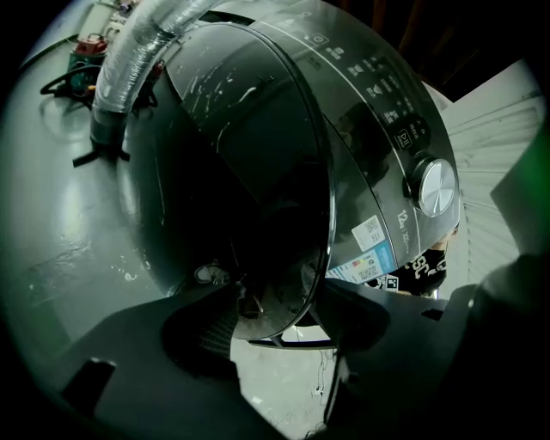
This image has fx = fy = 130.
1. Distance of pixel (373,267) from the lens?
14.8 cm
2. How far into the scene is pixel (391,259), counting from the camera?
13.7 cm
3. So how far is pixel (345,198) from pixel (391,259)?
11.5 cm
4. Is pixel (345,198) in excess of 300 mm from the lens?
nope
